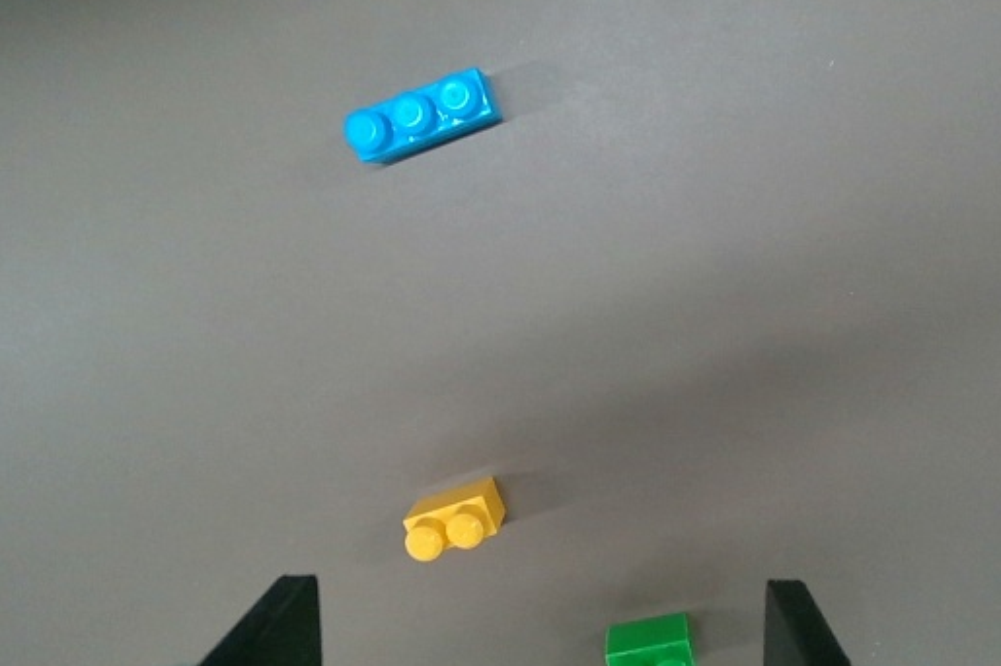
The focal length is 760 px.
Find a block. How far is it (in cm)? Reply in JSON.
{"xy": [456, 106], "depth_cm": 47.8}
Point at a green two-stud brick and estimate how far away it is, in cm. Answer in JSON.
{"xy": [647, 651], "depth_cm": 54.9}
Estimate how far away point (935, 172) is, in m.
0.518
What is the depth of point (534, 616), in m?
0.590
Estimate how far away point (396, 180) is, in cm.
54.0
